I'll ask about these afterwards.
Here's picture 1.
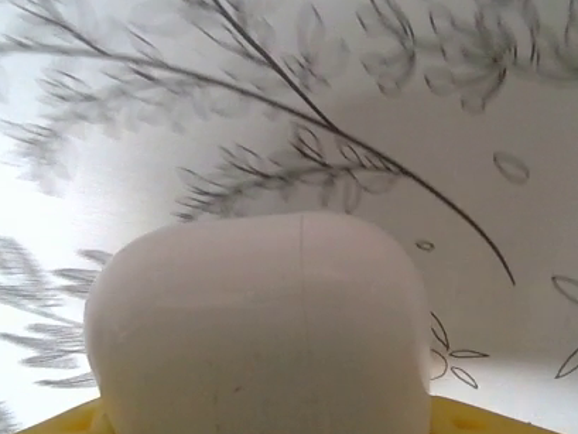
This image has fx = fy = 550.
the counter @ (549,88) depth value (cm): 9
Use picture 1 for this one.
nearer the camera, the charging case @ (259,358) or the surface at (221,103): charging case @ (259,358)
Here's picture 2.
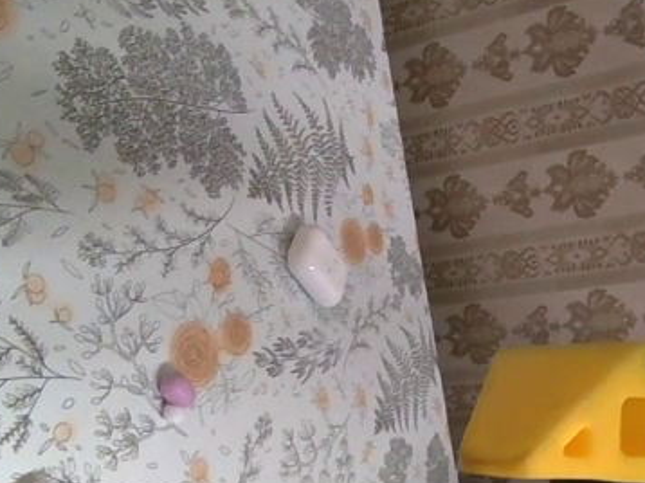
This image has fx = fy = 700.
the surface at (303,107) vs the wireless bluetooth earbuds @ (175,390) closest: wireless bluetooth earbuds @ (175,390)
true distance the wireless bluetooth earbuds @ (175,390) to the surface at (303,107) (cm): 27
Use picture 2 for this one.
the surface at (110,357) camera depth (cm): 37
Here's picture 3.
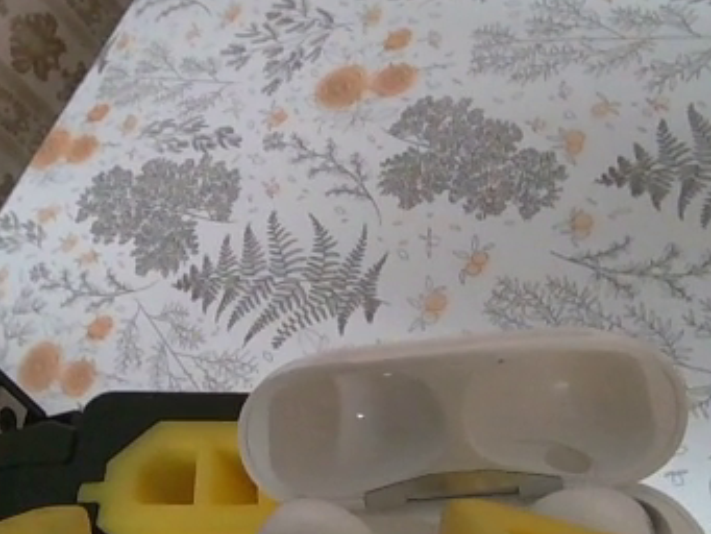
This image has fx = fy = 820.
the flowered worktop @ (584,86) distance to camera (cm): 53
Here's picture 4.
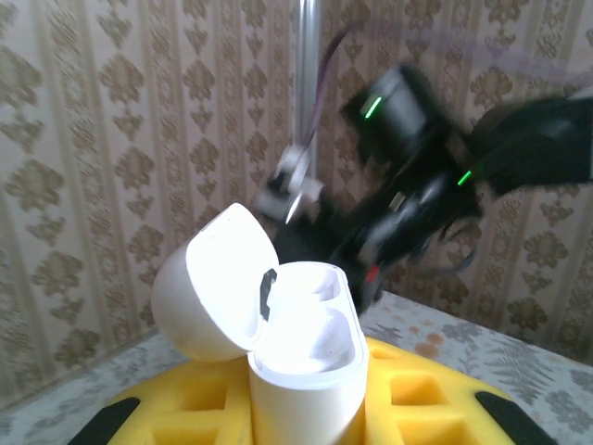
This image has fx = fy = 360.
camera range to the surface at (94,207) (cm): 56
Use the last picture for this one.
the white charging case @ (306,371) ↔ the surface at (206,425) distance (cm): 2
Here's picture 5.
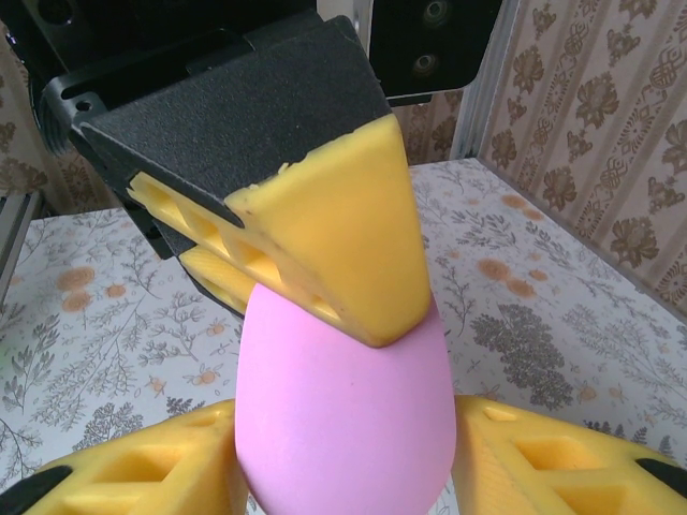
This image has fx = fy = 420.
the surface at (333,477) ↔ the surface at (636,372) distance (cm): 46
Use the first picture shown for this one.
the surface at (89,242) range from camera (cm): 11
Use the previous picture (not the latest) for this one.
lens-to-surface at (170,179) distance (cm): 65
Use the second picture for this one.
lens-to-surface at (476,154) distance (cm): 74
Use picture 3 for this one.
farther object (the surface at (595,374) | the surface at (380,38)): surface at (380,38)
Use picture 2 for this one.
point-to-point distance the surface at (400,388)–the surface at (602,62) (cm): 37
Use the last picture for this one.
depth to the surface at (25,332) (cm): 42
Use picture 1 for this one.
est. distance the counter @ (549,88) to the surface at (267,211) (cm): 5
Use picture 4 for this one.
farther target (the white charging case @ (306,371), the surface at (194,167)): surface at (194,167)
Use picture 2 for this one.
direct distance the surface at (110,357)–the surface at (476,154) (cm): 49
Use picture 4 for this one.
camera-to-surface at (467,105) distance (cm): 66
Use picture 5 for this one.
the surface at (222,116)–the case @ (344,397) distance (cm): 5
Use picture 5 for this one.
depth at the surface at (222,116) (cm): 8
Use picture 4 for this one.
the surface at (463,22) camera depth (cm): 63
